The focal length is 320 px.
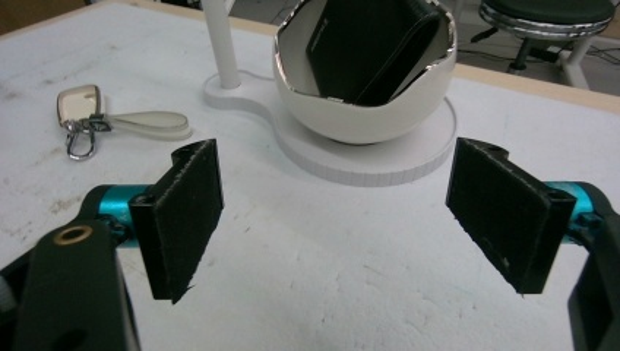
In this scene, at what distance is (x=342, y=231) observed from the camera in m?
0.220

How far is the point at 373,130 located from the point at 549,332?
5.96 inches

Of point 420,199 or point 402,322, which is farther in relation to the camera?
point 420,199

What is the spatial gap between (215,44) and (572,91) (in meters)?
0.403

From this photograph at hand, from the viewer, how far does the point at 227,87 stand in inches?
12.90

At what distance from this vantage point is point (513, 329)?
17.3 cm

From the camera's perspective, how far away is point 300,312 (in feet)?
0.599

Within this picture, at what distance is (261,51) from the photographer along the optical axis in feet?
1.358

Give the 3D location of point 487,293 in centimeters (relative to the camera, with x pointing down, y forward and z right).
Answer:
(7.0, 18.7, 10.5)

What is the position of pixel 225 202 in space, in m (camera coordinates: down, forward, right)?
(0.021, 0.241, -0.063)

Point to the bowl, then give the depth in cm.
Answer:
(366, 116), 20.5 cm

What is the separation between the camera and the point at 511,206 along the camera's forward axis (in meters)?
0.079

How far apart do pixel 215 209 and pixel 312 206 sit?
0.133 meters

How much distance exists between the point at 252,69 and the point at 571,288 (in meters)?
0.354

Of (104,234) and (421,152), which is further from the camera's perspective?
(421,152)

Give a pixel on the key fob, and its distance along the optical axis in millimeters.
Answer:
(79, 104), 315 millimeters

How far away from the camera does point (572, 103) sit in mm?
348

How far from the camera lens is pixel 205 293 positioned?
7.55 inches
